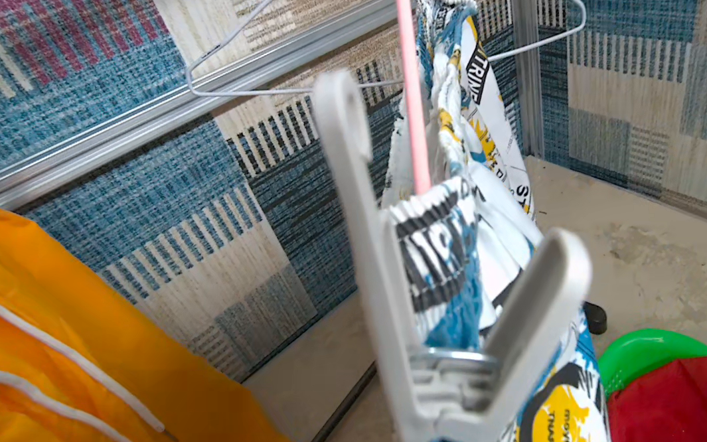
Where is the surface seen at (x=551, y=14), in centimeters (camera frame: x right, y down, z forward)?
(36.6, -35.9, 77.0)

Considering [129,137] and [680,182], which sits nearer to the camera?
[129,137]

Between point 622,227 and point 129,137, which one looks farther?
point 622,227

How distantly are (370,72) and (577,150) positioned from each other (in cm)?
46.0

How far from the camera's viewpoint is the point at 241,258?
698 millimetres

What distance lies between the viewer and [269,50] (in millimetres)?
592

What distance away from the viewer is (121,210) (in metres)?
0.589

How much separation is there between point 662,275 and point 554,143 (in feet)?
1.301

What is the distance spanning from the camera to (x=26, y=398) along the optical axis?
0.893 feet

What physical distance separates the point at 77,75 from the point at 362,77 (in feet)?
1.104

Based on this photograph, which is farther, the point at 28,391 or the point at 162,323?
the point at 162,323

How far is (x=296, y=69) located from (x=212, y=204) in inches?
7.91

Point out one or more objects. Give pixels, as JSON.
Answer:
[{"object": "white clothespin", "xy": [452, 418]}]

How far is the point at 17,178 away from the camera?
0.499 m

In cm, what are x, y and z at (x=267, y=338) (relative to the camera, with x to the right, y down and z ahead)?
(-13.3, 18.3, 78.4)

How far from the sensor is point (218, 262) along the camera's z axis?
0.682 m

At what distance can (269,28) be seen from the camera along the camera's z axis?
1.908 ft

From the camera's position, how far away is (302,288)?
2.552 ft
